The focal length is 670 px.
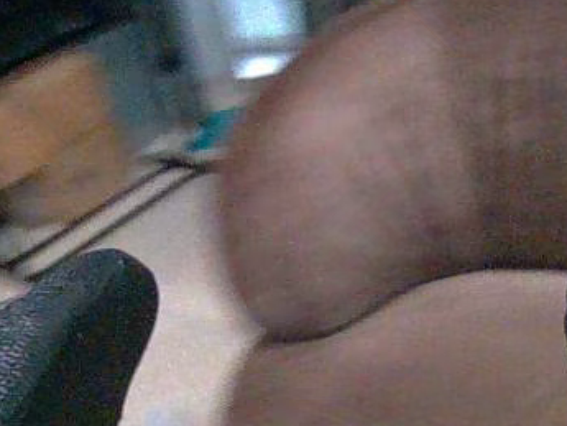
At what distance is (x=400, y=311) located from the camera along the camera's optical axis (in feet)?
2.521

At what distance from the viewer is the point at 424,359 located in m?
0.676

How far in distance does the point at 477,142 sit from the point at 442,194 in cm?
7.1

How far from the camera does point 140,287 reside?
99 millimetres

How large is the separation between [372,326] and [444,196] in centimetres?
17.3

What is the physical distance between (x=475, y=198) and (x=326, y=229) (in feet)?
0.609

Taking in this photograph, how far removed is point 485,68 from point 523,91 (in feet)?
0.161

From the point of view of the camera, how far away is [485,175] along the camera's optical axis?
765 mm

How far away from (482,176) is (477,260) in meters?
0.109

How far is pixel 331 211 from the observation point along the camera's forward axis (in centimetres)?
73.5

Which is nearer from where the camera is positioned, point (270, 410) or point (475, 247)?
point (270, 410)

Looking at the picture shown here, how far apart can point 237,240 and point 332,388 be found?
18.7 centimetres

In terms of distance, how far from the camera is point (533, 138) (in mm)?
739

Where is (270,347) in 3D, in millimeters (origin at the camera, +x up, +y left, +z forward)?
(-157, 15, 773)

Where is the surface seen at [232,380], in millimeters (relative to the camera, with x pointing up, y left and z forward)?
(-193, 59, 765)

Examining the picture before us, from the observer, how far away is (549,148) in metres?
0.734

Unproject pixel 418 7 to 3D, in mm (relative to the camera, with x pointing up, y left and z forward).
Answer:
(238, -156, 781)

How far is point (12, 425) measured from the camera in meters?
0.063

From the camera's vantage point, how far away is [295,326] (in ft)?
2.469
